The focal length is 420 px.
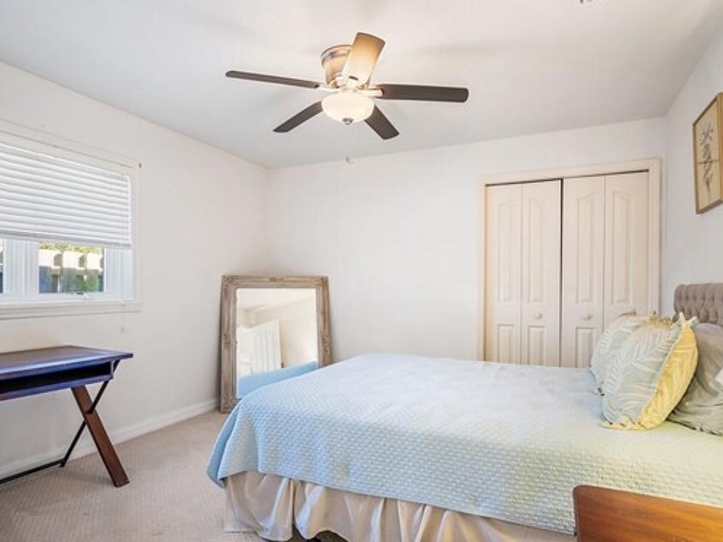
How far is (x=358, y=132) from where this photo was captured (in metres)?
3.55

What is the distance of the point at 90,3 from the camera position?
195 centimetres

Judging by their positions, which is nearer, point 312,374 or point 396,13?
point 396,13

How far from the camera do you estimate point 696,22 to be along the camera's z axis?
1.99 meters

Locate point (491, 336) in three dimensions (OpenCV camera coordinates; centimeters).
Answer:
(115, 58, 368)

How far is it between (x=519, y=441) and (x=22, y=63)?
3.29m

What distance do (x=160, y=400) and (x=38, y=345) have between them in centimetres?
105

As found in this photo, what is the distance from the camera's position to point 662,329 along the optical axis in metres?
1.60

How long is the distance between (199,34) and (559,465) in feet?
8.21

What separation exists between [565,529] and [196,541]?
1620 mm

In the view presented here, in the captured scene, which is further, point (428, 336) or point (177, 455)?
point (428, 336)

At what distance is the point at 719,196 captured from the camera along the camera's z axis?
2.01 meters

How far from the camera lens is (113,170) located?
3.13 meters

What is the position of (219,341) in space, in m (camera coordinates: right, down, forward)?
(-1.35, 0.67, 4.02)

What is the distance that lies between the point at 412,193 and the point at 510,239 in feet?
3.31

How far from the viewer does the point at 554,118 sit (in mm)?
3195

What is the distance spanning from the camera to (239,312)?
13.2 ft

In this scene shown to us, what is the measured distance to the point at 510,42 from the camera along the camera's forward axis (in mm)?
2194

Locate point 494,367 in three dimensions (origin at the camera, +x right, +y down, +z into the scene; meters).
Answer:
(0.86, 0.62, 2.68)

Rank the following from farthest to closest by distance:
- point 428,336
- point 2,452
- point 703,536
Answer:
point 428,336 > point 2,452 > point 703,536

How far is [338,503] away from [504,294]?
7.92 feet

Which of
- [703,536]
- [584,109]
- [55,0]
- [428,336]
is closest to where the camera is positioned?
[703,536]

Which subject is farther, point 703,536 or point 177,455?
point 177,455
